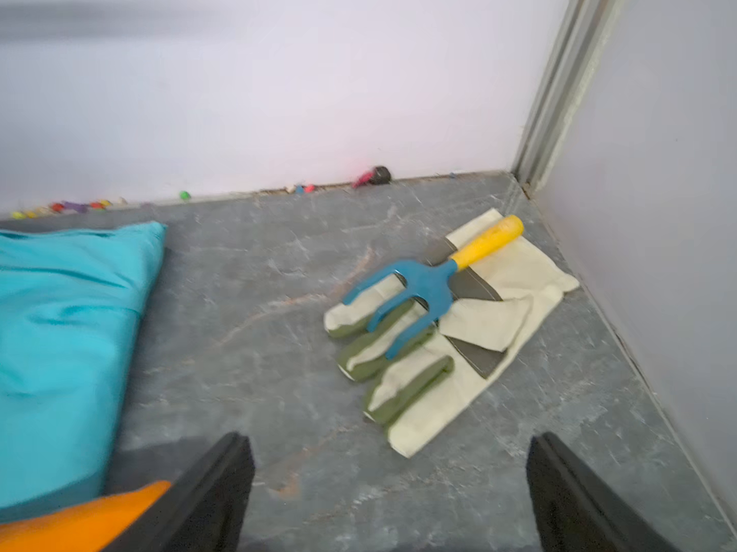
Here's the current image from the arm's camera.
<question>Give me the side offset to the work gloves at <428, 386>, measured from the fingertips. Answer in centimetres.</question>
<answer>3.7 centimetres to the right</answer>
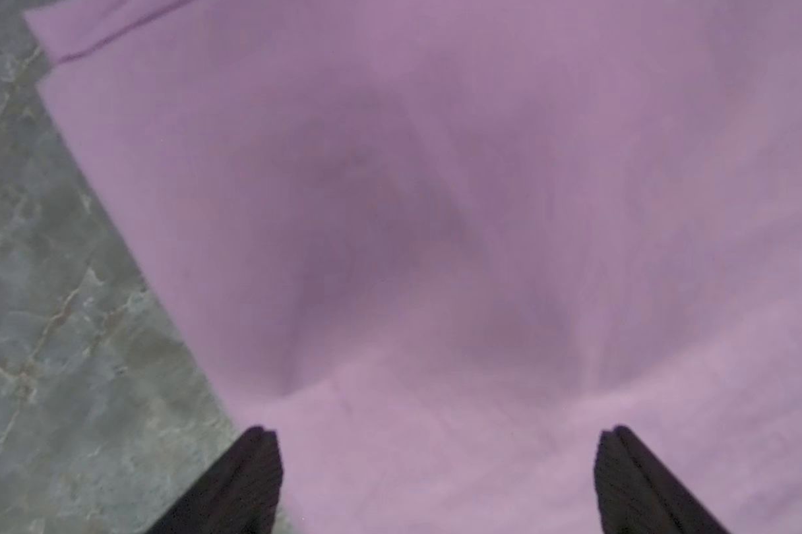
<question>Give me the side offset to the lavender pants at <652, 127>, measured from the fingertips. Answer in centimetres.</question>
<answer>5.5 centimetres to the right</answer>
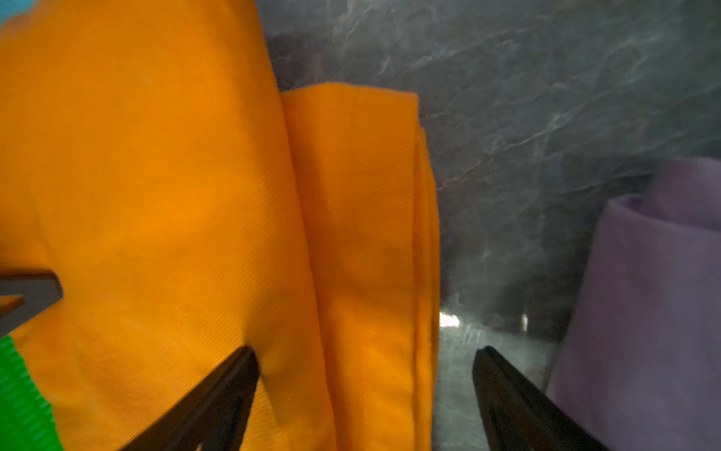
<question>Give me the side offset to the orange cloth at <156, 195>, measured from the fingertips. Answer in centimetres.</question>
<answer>7.7 centimetres to the left</answer>
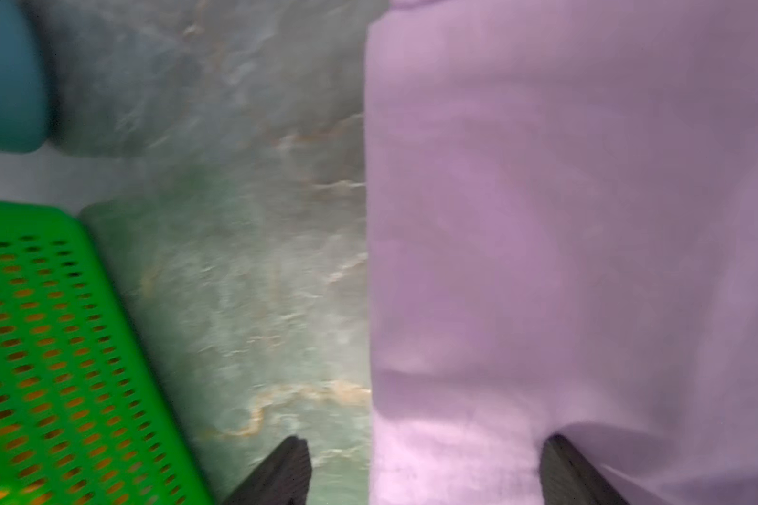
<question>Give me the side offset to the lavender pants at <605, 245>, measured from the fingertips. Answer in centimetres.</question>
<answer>4.9 centimetres to the right</answer>
